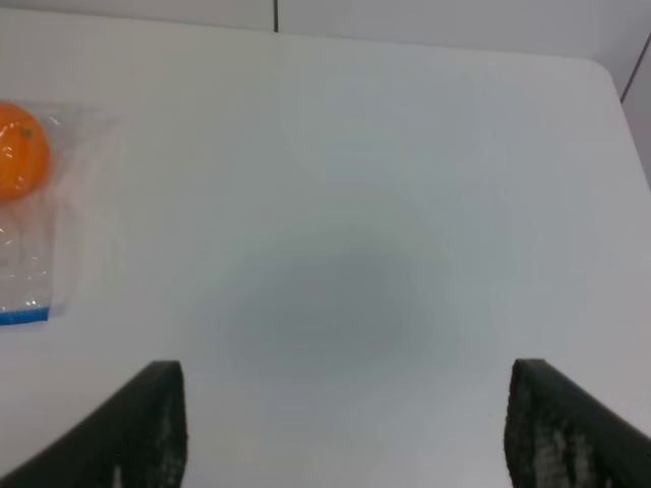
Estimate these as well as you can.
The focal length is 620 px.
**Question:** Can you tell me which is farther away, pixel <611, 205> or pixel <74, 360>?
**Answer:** pixel <611, 205>

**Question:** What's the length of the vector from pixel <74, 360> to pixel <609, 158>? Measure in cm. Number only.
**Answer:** 49.1

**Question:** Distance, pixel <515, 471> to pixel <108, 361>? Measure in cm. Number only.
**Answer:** 35.3

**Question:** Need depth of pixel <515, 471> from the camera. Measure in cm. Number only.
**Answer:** 11.7

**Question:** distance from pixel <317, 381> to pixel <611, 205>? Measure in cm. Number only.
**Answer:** 31.0

